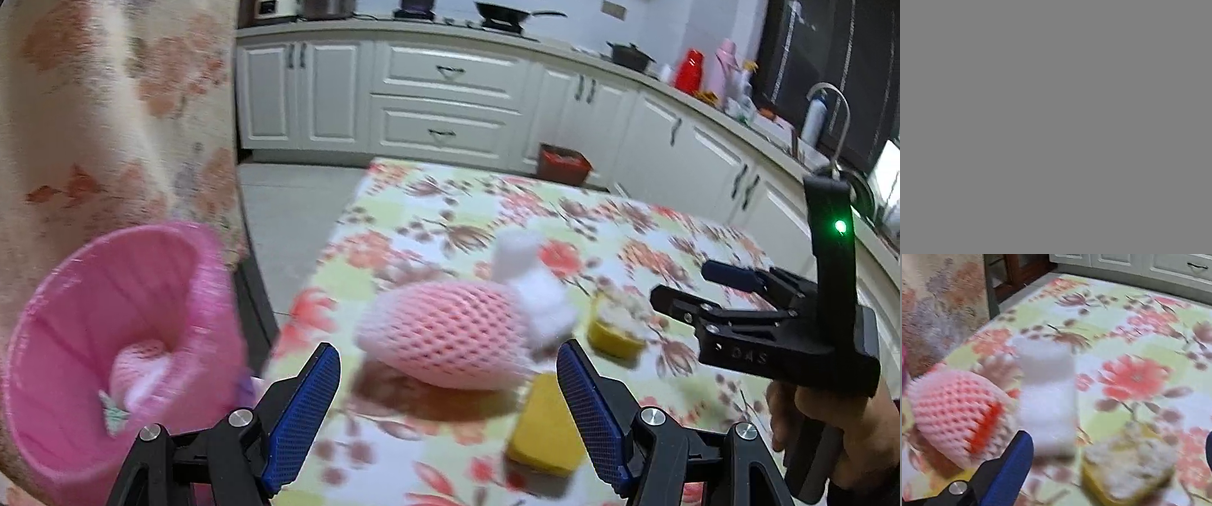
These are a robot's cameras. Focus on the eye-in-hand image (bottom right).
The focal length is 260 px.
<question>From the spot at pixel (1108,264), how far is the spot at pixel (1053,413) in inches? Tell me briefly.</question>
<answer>Around 66.0 inches, point to point.</answer>
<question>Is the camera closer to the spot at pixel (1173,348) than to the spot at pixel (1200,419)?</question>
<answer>no</answer>
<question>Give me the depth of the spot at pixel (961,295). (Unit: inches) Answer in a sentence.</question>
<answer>The depth is 24.1 inches.</answer>
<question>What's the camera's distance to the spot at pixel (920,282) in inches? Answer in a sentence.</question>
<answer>I'd estimate 19.6 inches.</answer>
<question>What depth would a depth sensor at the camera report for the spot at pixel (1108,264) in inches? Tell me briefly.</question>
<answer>Estimated at 64.8 inches.</answer>
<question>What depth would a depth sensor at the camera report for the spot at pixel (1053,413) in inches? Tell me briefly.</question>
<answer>Roughly 8.6 inches.</answer>
